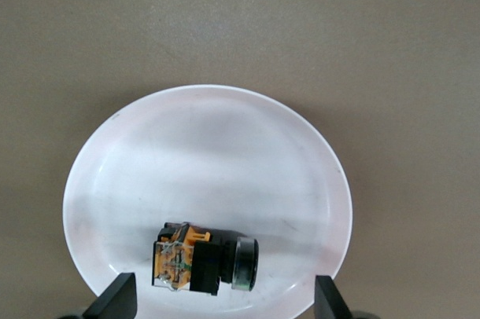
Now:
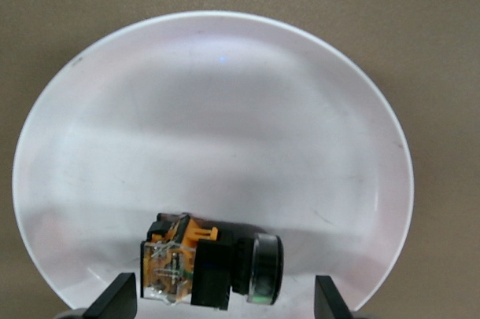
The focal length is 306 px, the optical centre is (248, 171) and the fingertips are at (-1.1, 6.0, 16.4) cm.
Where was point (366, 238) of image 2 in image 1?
[322, 241]
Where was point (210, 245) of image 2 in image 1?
[204, 244]
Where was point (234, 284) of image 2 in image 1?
[222, 274]
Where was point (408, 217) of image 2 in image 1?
[350, 225]
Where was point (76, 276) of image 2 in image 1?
[101, 270]
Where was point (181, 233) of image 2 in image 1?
[183, 236]
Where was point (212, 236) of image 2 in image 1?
[206, 238]
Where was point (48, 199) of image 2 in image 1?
[85, 212]
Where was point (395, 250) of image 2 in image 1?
[343, 250]
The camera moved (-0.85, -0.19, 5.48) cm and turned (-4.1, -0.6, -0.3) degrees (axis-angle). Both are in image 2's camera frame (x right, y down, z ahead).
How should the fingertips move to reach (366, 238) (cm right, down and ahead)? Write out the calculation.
Match in image 1: (322, 241)
Lens distortion: small
Corrected for the turn = (322, 241) rotated by (4.1, 0.6, 0.3) degrees = (324, 219)
Disparity in x = 324 - 366 = -42 px
Pixels from centre = 324 - 248 = 76 px
Depth = (focal length * move right - pixels from centre * move ahead) / disparity = (306 * (-0.85) - 76 * 5.48) / (-42) = (-260.1 - 416.48) / (-42) = -676.58 / (-42) = 16.1 cm
Right of the camera = (x - centre x) * depth / focal length = (366 - 248) * 16.1 / 306 = 6.2 cm
Down from the camera = (y - centre y) * depth / focal length = (238 - 171) * 16.1 / 306 = 3.5 cm
Offset = (right, down, depth) - fingertips = (6.2, 3.5, 16.1) - (-1.1, 6.0, 16.4) = (7.3, -2.5, -0.3) cm
Would the fingertips close on that exact spot? no
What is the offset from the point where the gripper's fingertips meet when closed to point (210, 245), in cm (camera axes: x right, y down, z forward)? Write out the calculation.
Match in image 1: (204, 244)
Lens distortion: small
Corrected for the turn = (204, 244) rotated by (4.1, 0.6, 0.3) degrees = (208, 221)
Disparity in y = 221 - 245 = -24 px
Pixels from centre = 221 - 171 = 50 px
Depth = (focal length * move down - pixels from centre * move ahead) / disparity = (306 * (-0.19) - 50 * 5.48) / (-24) = (-58.14 - 274) / (-24) = -332.14 / (-24) = 13.8 cm
Right of the camera = (x - centre x) * depth / focal length = (210 - 248) * 13.8 / 306 = -1.7 cm
Down from the camera = (y - centre y) * depth / focal length = (245 - 171) * 13.8 / 306 = 3.3 cm
Offset = (right, down, depth) - fingertips = (-1.7, 3.3, 13.8) - (-1.1, 6.0, 16.4) = (-0.6, -2.7, -2.6) cm
Would the fingertips close on that exact spot? no
